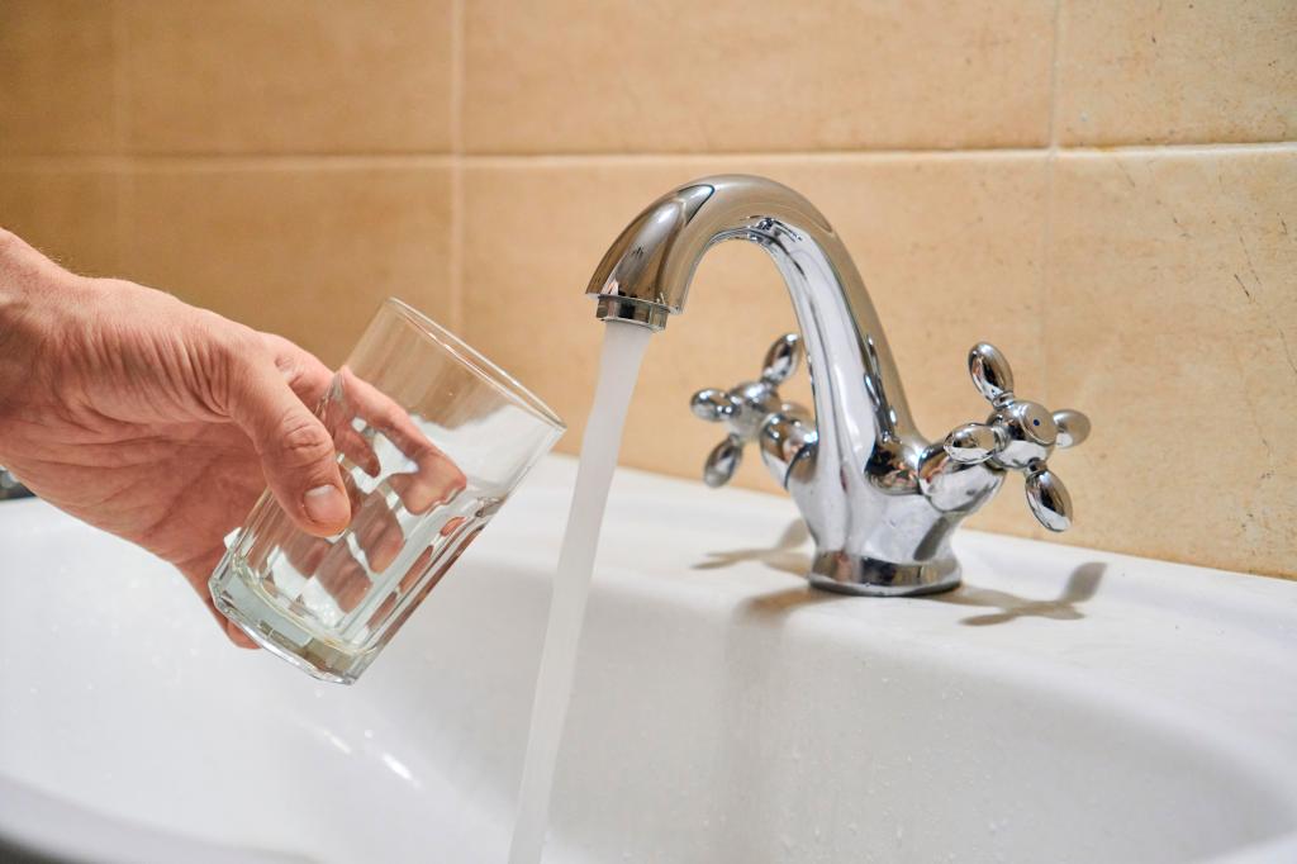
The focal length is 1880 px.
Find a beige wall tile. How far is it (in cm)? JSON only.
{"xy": [745, 295], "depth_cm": 82.8}
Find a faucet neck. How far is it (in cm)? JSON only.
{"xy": [809, 284], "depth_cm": 66.8}
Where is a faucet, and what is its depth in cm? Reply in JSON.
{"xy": [855, 395], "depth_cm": 67.6}
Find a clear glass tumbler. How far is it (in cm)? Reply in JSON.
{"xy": [397, 489], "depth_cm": 57.8}
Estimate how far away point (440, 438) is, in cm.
57.4
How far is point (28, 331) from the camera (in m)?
0.649
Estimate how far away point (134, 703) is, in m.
0.736
